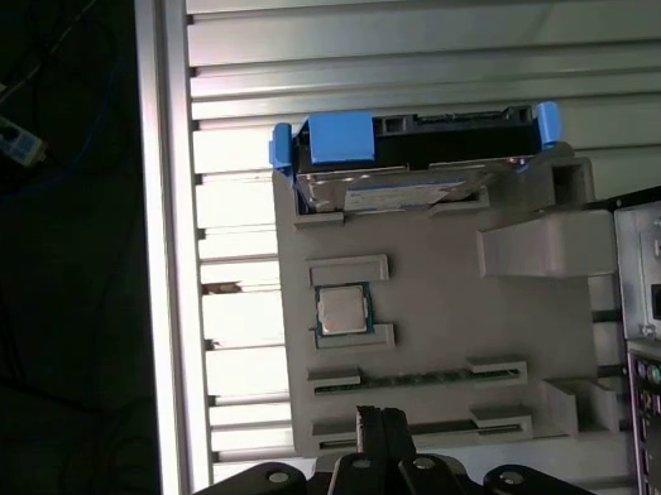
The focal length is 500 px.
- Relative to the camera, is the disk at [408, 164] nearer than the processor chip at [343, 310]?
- yes
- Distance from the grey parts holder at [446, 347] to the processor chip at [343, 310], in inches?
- 3.1 in
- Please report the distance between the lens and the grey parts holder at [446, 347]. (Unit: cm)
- 35.0 cm
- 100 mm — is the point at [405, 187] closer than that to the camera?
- no
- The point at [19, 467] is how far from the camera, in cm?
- 118.1 cm
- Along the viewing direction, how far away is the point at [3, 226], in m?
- 1.187 m
